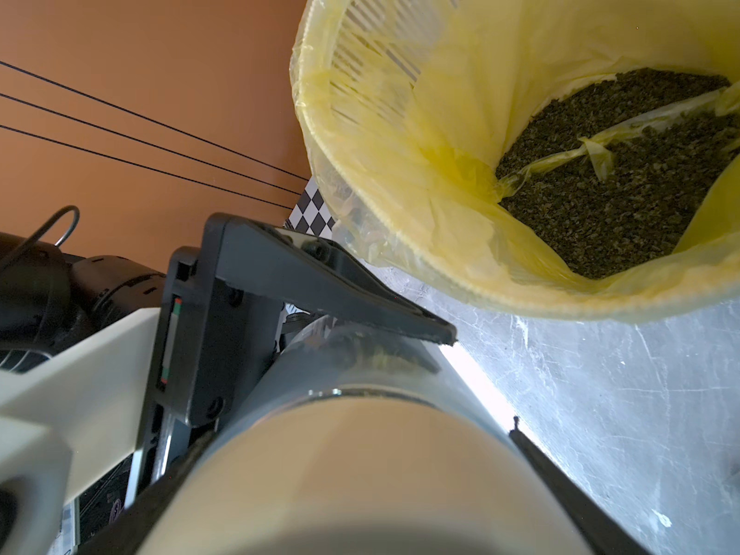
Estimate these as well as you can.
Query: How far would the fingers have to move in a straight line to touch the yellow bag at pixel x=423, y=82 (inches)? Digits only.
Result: 10.2
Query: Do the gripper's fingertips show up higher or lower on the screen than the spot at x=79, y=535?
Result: higher
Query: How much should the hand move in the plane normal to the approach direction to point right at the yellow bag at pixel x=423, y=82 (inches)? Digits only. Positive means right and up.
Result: 1.9, 4.1
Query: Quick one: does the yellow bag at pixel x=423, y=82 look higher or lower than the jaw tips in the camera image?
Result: higher
